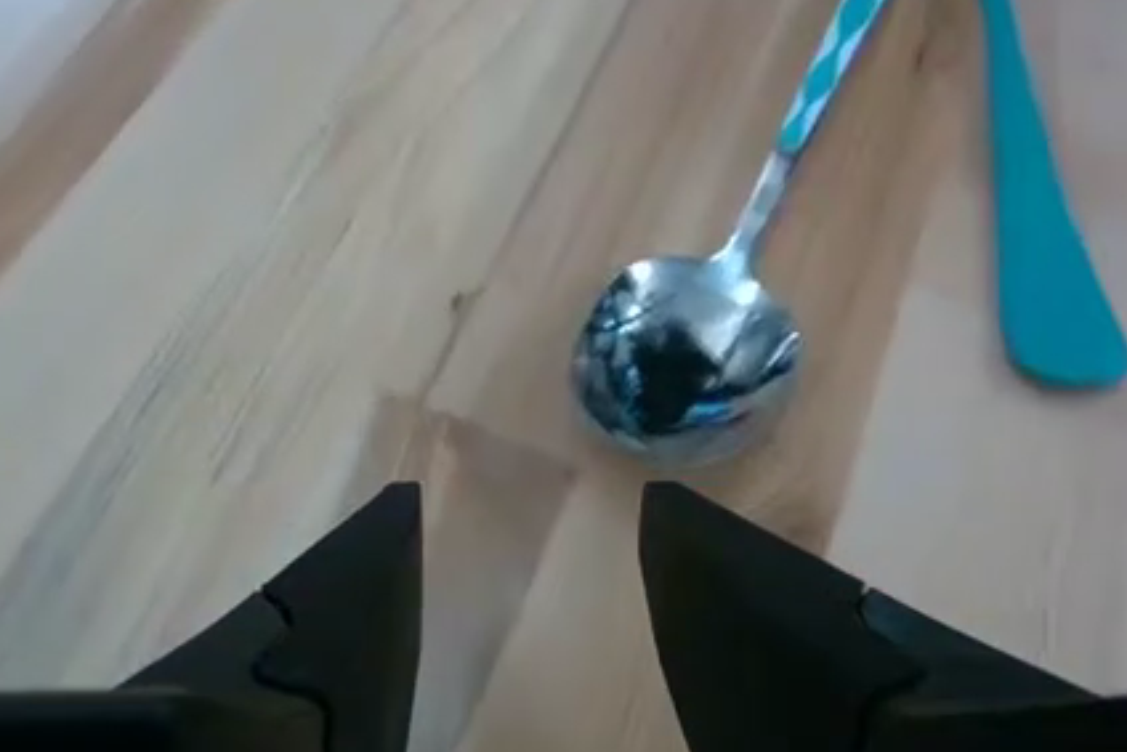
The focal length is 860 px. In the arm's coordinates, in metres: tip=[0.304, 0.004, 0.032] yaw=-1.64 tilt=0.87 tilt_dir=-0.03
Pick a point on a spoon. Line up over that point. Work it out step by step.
Spoon: pixel (687, 362)
Going straight down, the gripper lands at: (530, 603)
Gap right in the image: about 0.028 m
Gap up in the image: about 0.034 m
Image right, in the arm's axes = (cos(yaw), sin(yaw)) = (cos(-1.64), sin(-1.64)) = (-0.069, -0.998)
Image up, in the arm's axes = (-sin(yaw), cos(yaw)) = (0.998, -0.069)
Move = gap right * image right + gap up * image up = 0.028 * (-0.069, -0.998) + 0.034 * (0.998, -0.069) = (0.032, -0.030) m
Target = tip + move = (0.304, 0.004) + (0.032, -0.030) = (0.336, -0.026) m
Distance to move = sqrt(0.032^2 + (-0.030)^2) = 0.044 m
Lined up already (within 0.02 m)? 0.044 >= 0.02, so no
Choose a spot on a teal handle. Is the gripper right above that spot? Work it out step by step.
Teal handle: pixel (1069, 352)
Going straight down, the gripper lands at: (530, 603)
Gap right in the image: about 0.100 m
Gap up in the image: about 0.042 m
Image right, in the arm's axes = (cos(yaw), sin(yaw)) = (cos(-1.64), sin(-1.64)) = (-0.069, -0.998)
Image up, in the arm's axes = (-sin(yaw), cos(yaw)) = (0.998, -0.069)
Move = gap right * image right + gap up * image up = 0.100 * (-0.069, -0.998) + 0.042 * (0.998, -0.069) = (0.035, -0.103) m
Target = tip + move = (0.304, 0.004) + (0.035, -0.103) = (0.339, -0.099) m
Distance to move = sqrt(0.035^2 + (-0.103)^2) = 0.109 m
Lined up (within 0.02 m)? 0.109 >= 0.02, so no
